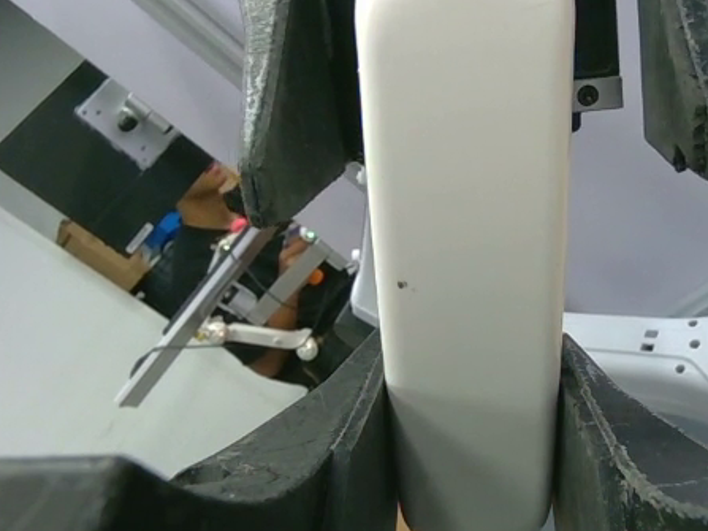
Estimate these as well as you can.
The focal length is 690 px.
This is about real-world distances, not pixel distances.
Input: distance between point (559, 252) and point (461, 129)?
Output: The distance is about 2.3 centimetres.
Input: How far are point (95, 335) and point (48, 446) from each other?
Output: My estimate is 45.3 centimetres.
Input: From the camera's point of view, is point (135, 222) or point (515, 76) farther away?
Output: The farther one is point (135, 222).
Input: Is point (7, 42) set back farther from the camera than point (48, 446)? (yes/no)
Output: Yes.
Input: What is the distance between the camera and point (95, 335)?
Output: About 281.4 centimetres from the camera.
Input: Depth estimate for point (559, 252), please.
Output: Its depth is about 9.4 centimetres.
Input: How distant is point (135, 222) from point (7, 42)?
Output: About 287.1 centimetres, straight-line.
